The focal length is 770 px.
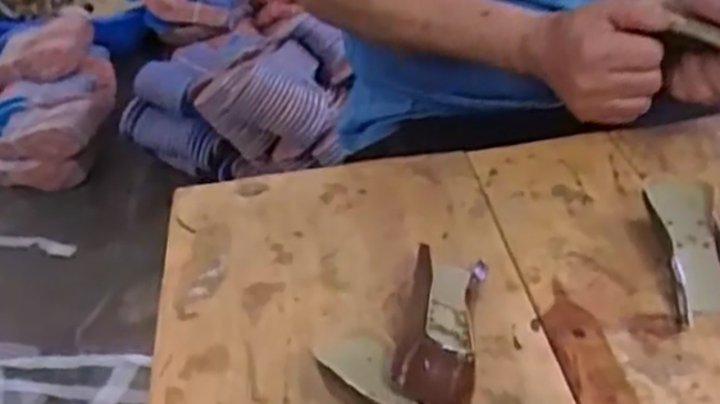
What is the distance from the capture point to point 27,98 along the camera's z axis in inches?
78.47

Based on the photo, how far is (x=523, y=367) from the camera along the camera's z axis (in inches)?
17.42

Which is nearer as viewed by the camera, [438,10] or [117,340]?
[438,10]

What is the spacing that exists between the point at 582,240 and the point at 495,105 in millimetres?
309

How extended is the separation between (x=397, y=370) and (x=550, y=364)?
9.1 cm

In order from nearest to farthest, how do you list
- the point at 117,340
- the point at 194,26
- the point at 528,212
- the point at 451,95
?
the point at 528,212 → the point at 451,95 → the point at 117,340 → the point at 194,26

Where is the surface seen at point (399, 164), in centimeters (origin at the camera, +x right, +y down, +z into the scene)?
(3.2, -3.0, 62.1)

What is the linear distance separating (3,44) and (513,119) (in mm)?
1707

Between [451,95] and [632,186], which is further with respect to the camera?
[451,95]

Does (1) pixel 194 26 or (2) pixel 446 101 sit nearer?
(2) pixel 446 101

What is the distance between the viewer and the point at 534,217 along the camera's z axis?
562 mm

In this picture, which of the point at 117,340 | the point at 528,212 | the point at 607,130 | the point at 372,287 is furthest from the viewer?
the point at 117,340

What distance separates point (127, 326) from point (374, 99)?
87.3 cm

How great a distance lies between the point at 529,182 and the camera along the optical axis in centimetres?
60.0

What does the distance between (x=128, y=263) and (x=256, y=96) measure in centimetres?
44.7

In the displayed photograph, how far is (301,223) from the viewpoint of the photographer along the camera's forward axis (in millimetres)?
561

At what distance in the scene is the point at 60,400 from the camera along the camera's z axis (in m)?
1.358

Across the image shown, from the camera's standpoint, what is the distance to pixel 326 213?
22.46 inches

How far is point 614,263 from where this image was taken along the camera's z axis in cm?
51.6

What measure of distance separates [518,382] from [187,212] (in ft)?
0.914

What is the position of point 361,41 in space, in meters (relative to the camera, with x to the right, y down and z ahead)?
(0.002, -0.163, 0.781)

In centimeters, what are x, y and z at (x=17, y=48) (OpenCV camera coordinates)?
(-89.8, -40.4, 204.9)

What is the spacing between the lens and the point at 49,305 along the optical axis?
5.159 ft
